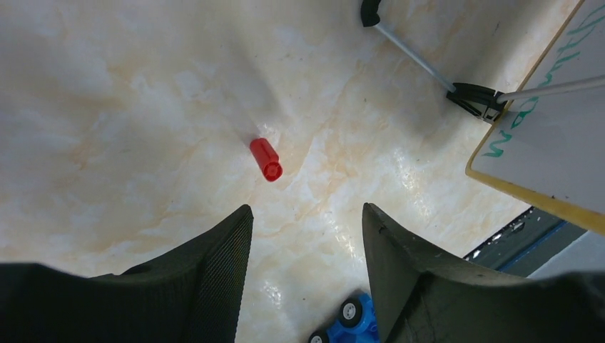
Prompt: The whiteboard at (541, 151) left of the gripper?
Response: No.

Prompt: Relative to the gripper, how far over to the left or right is the cap in cm?
Response: left by 2.6

Prompt: Camera-to-cap range in cm?
Response: 18.5

Prompt: what is distance of the whiteboard to the camera
Give it in cm.
Response: 16.3

